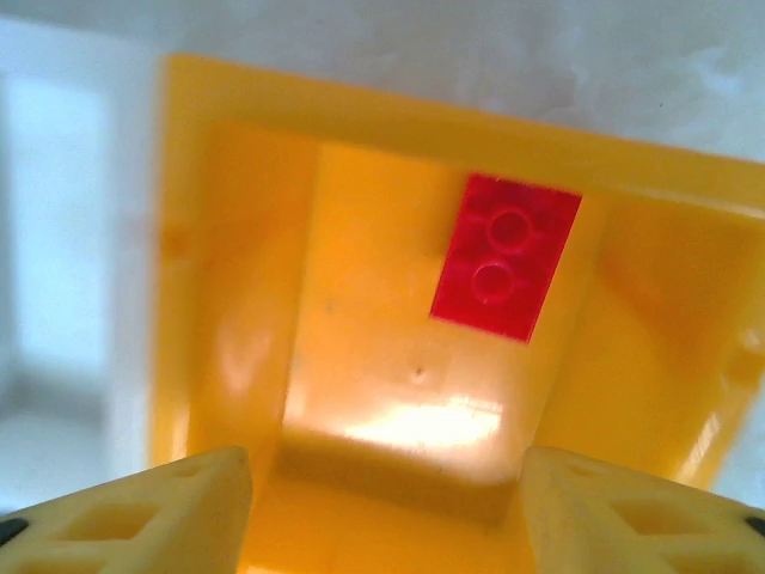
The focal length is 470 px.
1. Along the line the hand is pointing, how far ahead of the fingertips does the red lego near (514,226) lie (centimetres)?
5.7
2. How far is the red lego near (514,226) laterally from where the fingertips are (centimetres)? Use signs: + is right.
3.6
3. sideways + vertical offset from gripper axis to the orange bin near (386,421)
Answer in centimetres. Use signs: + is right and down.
(0.1, 5.5)
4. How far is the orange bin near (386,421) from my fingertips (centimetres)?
9.5
